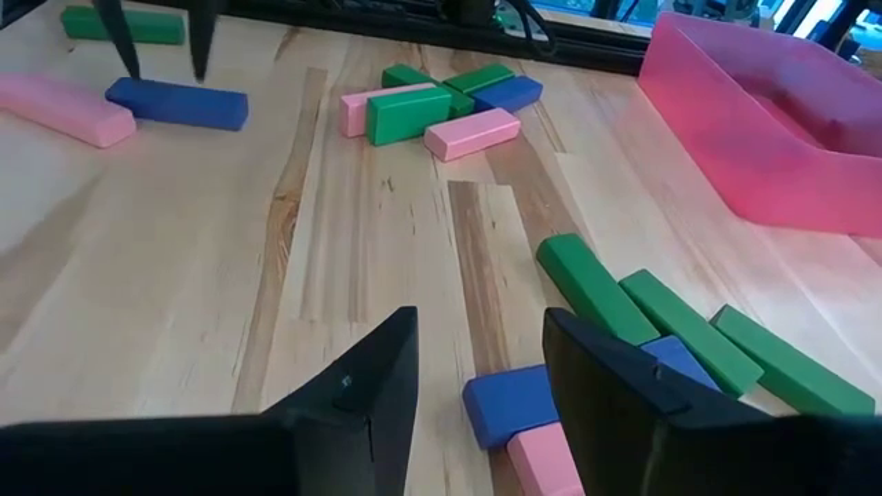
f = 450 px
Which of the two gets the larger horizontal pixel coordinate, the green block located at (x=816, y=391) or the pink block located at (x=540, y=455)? the green block
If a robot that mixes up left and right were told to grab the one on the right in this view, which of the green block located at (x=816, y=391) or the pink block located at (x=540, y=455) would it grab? the pink block
